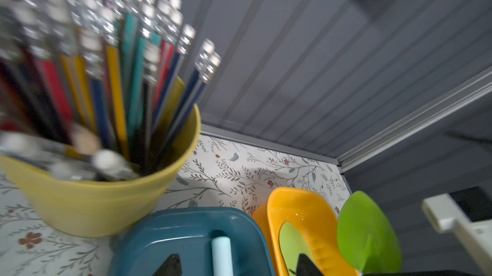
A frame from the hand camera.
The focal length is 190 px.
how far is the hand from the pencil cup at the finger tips It measures 9.2 cm.
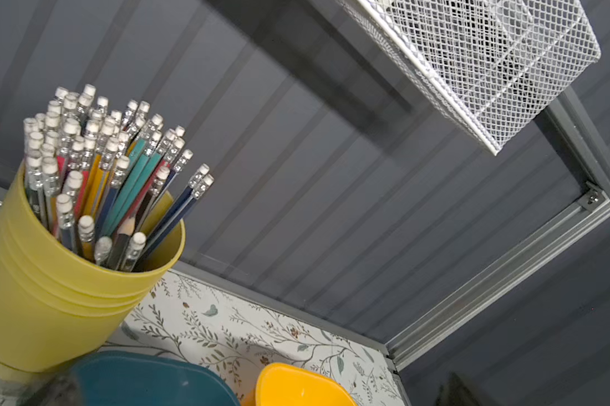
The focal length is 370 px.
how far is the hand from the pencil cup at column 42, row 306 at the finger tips It measures 17.9 cm.
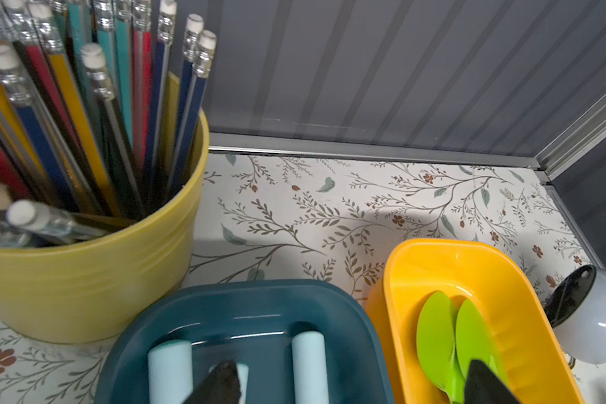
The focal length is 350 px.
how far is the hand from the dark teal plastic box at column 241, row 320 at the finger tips It measures 19.6 cm.
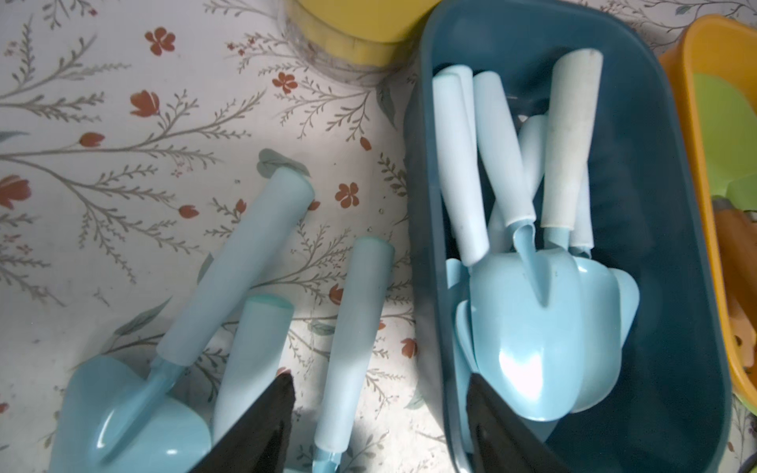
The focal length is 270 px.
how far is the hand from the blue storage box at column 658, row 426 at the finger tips It measures 17.4 cm.
